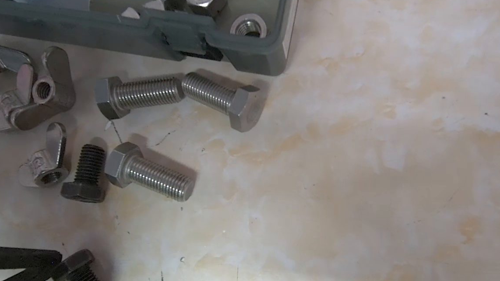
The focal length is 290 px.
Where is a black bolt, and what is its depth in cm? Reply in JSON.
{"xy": [83, 189], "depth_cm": 18.7}
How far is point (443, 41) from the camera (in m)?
0.182
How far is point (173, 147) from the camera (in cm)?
20.0
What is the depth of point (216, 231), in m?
0.191
